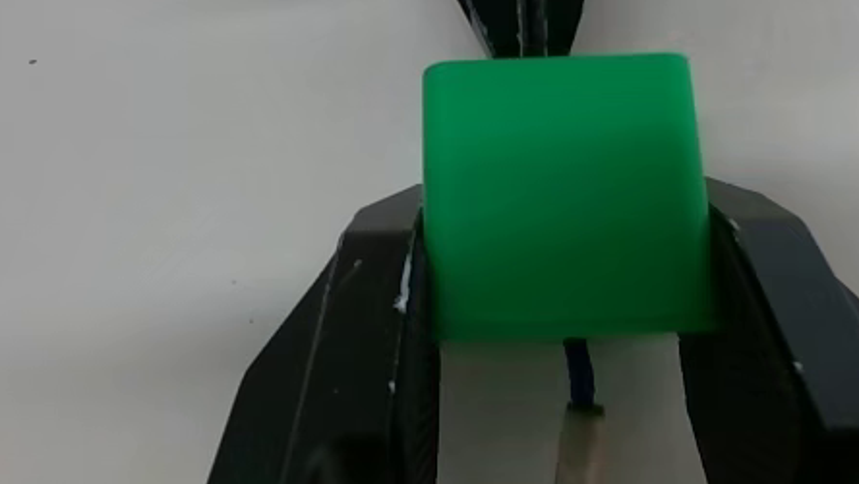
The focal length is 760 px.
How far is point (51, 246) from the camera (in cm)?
10.0
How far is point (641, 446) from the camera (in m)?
0.09
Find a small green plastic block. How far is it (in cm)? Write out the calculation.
Location: (565, 211)
Edges: (425, 204), (705, 192)
Span in pixels = sqrt((705 - 425)^2 + (204 - 192)^2) = 280 px
Physical span: about 2.8 cm
Distance from the camera = focal length * physical span / span in pixels = 760 * 2.8 / 280 = 7.6 cm
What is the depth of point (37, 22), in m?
0.11
